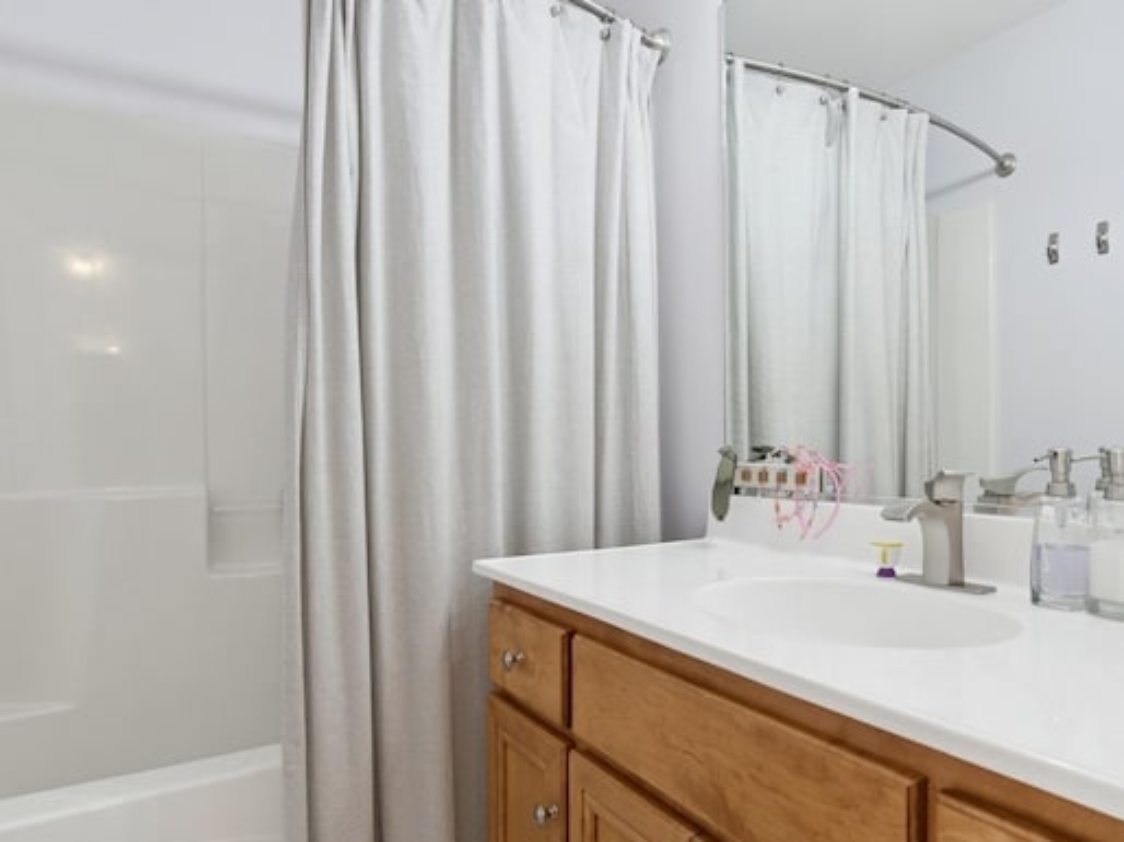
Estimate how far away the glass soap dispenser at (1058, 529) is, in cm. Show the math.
Edges: (1059, 449), (1058, 609)
True span ≈ 19.7 cm
Apparent span = sqrt((1059 - 1058)^2 + (609 - 449)^2) = 160 px
Focal length ≈ 770 px
Depth = focal length * true span / apparent span = 770 * 19.7 / 160 = 94.8 cm
